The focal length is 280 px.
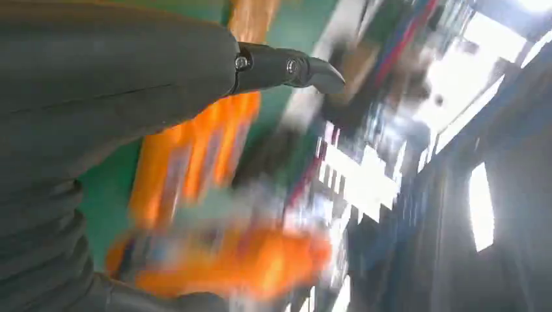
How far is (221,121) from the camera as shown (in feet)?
1.551
